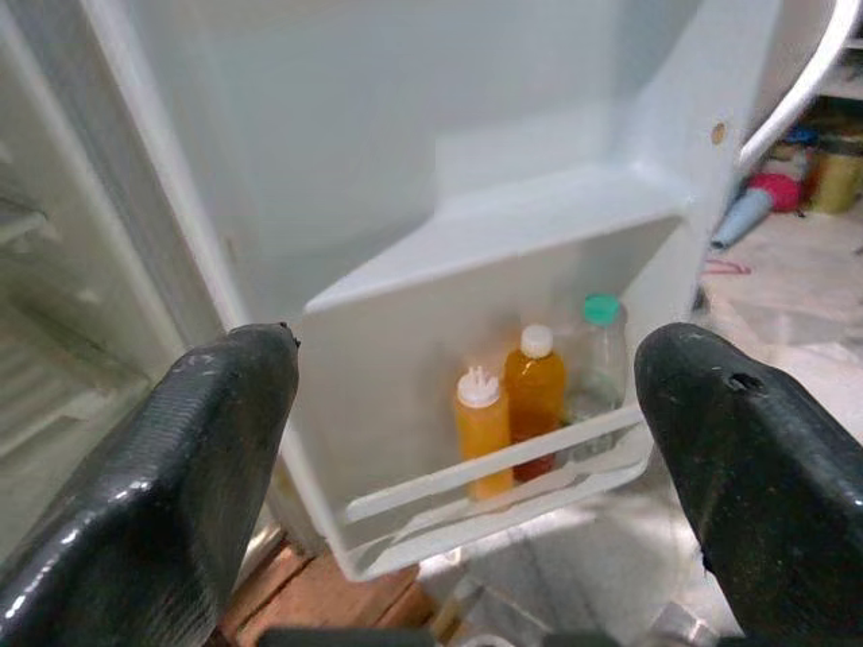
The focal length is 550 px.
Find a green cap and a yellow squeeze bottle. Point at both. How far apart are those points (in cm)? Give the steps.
Green cap: pixel (600, 306), depth ≈ 50.7 cm
Yellow squeeze bottle: pixel (480, 403), depth ≈ 50.0 cm
Difference in the image plane ≈ 14.2 cm
Depth difference = 50.7 - 50.0 = 0.7 cm
Total distance = √(difference in the image plane² + depth difference²) = √(14.2² + 0.7²) = 14.2 cm
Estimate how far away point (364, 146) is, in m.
0.37
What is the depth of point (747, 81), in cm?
34.3
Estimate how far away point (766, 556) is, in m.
0.07
